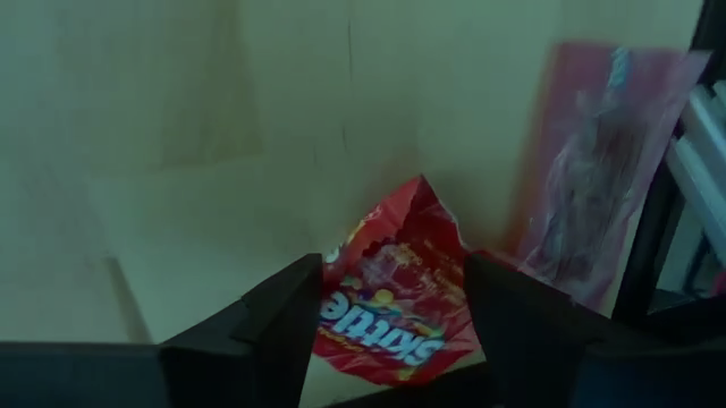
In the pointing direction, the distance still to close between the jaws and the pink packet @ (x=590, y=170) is 1.2 inches.
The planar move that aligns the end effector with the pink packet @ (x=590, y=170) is 2.7 inches to the right and 0.9 inches up.
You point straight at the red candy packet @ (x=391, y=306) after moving 0.1 inches to the left and 0.4 inches down.
